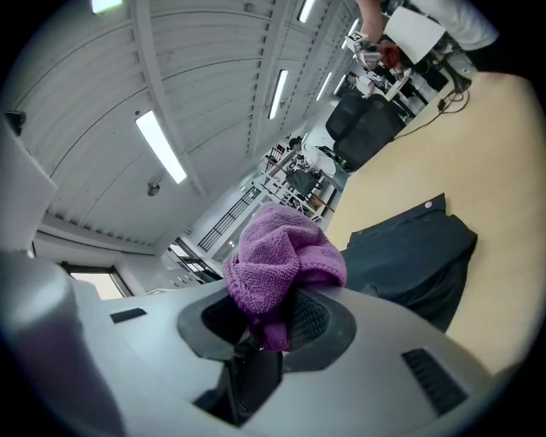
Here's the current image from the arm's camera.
Question: How far from the camera would you say the spot at pixel (218, 206) is, in feet?
Answer: 13.7

Question: What is the direct line distance between the spot at pixel (265, 333) and the spot at pixel (322, 183), in feet?
Answer: 14.7

Question: How far away from the viewer does the spot at pixel (194, 250) sit, in feet?
Answer: 13.6

